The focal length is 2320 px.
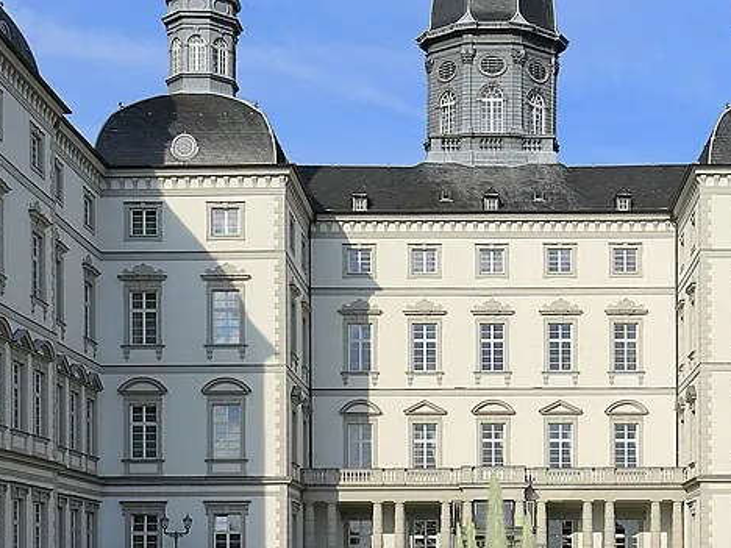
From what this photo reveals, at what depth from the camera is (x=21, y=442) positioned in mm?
66843

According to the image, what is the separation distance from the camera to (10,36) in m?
67.1

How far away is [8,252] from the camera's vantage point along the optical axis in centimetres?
6540

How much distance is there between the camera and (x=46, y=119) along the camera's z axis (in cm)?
7161

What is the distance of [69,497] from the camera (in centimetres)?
7530
